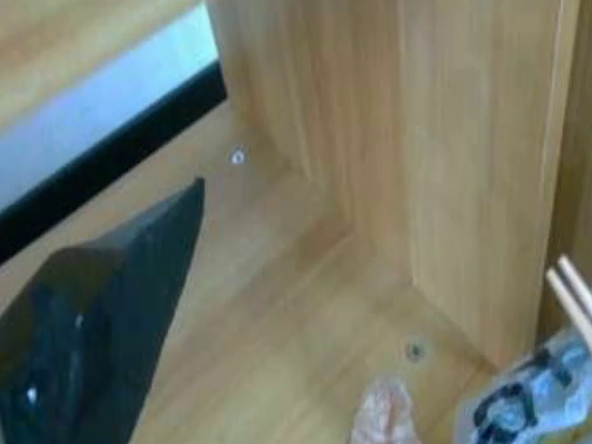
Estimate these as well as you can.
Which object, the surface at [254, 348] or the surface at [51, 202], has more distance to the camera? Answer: The surface at [51, 202] sits farther back.
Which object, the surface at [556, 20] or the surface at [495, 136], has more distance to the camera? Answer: The surface at [495, 136] sits farther back.
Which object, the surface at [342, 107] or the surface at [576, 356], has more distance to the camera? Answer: The surface at [342, 107] sits farther back.
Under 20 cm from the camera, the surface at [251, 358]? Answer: no
